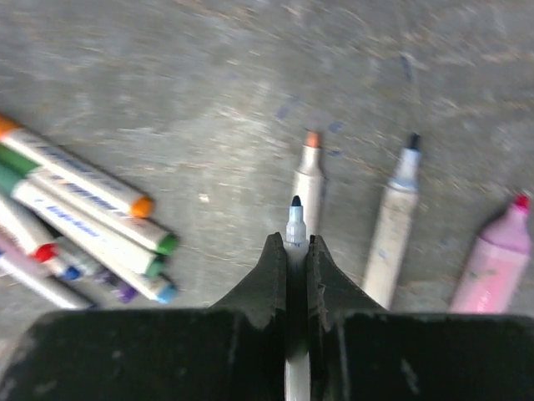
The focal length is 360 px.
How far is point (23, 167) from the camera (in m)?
0.207
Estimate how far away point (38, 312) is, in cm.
24.9
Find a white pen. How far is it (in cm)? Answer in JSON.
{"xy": [400, 200], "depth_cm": 17.3}
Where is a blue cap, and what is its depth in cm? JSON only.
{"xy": [166, 296], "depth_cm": 21.9}
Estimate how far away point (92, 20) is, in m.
0.190
